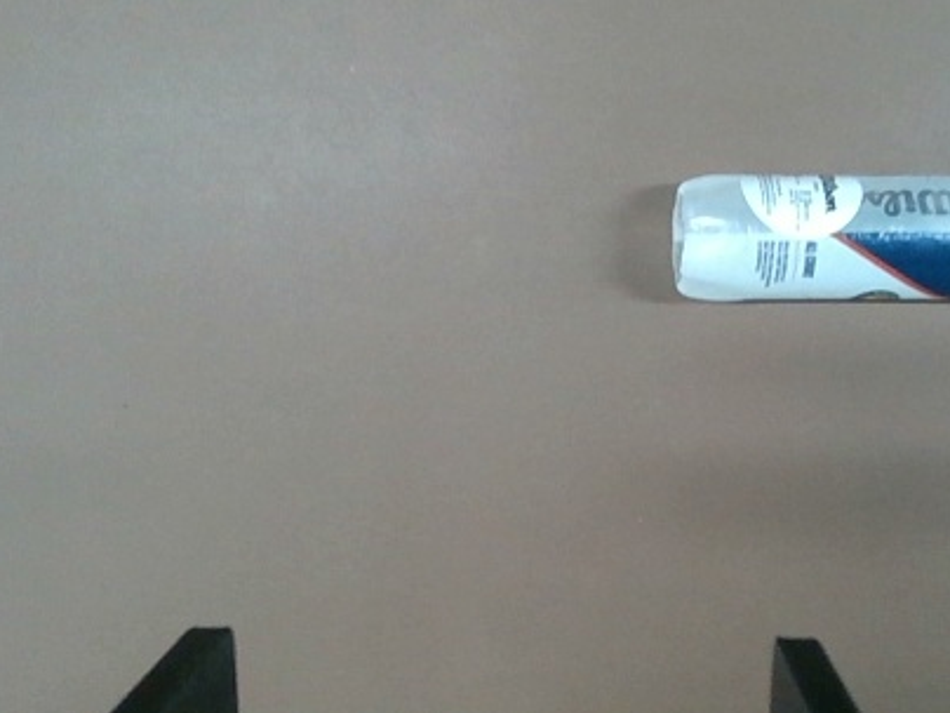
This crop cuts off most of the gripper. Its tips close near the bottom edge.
wrist frame vert delta from the tool axis to the can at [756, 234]: Up by 9.3 cm
L/R of the can w.r.t. gripper: Right
remaining stroke from the jaw tips to the can: 36.1 cm
